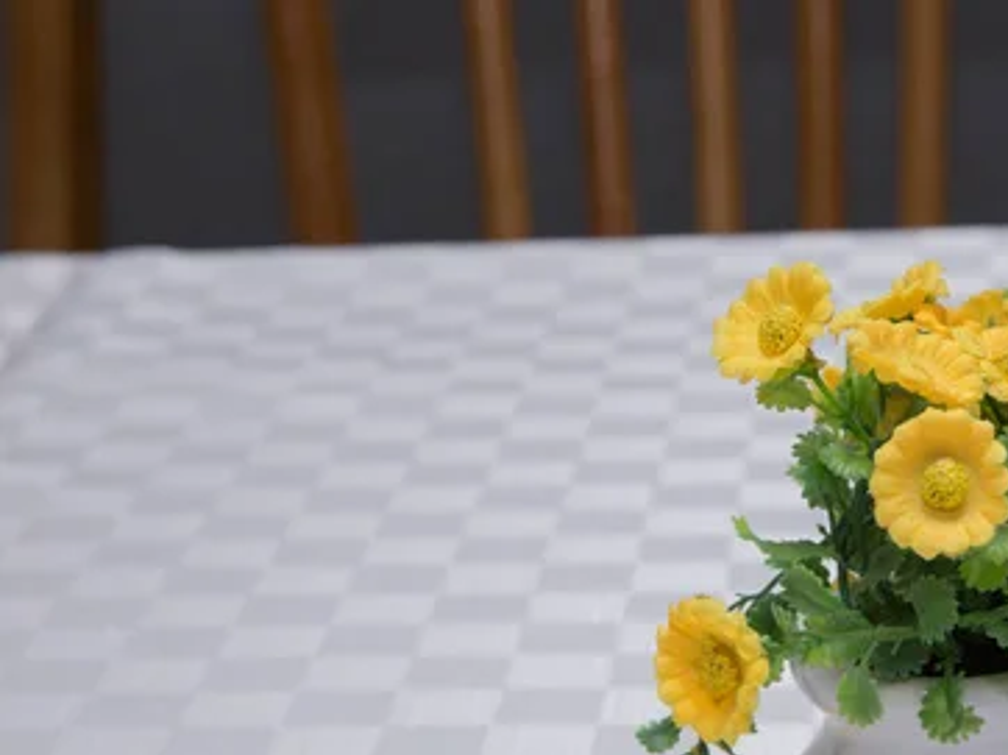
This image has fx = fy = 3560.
Between the flower bouquet located at 995,508 and the vase rim located at 987,689, the distance is 55 mm.
